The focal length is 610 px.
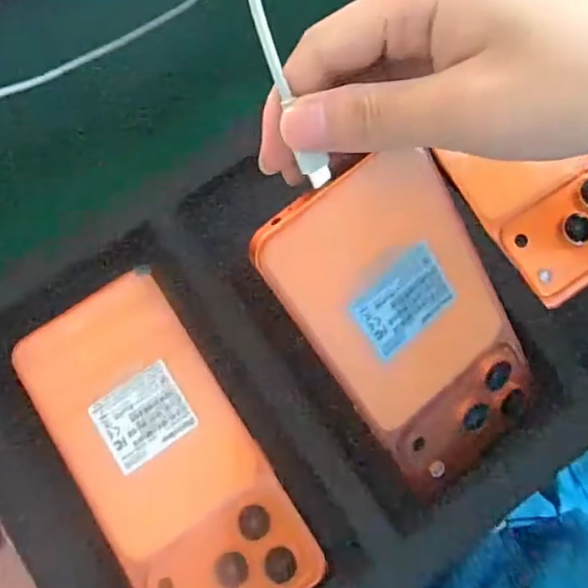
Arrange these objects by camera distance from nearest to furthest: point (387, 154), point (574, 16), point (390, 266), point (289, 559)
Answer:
point (574, 16), point (387, 154), point (390, 266), point (289, 559)

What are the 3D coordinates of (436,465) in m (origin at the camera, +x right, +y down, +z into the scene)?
(0.063, 0.074, 0.294)

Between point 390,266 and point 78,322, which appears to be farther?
point 78,322

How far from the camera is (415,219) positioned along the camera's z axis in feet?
0.765

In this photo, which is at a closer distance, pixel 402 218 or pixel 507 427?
pixel 402 218

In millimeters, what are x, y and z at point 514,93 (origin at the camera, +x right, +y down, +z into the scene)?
(64, -58, 172)

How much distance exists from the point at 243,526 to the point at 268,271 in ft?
0.448

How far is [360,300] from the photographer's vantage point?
0.239m

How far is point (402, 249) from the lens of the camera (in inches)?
9.37

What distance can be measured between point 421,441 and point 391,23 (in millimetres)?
182

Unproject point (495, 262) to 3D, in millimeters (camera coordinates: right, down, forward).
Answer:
(99, -17, 307)

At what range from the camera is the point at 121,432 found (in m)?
0.295

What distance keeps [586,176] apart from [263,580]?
24.7 centimetres

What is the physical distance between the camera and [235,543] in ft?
0.962

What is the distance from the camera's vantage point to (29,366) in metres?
0.294

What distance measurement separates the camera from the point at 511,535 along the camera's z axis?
0.420 meters

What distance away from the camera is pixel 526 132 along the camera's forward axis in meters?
0.179

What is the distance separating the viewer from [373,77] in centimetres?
21.3

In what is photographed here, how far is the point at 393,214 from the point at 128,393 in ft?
0.504

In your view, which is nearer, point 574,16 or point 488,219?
point 574,16

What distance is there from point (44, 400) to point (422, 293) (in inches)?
7.11

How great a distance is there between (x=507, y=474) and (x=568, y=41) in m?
0.201

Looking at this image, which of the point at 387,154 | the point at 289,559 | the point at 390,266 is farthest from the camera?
the point at 289,559
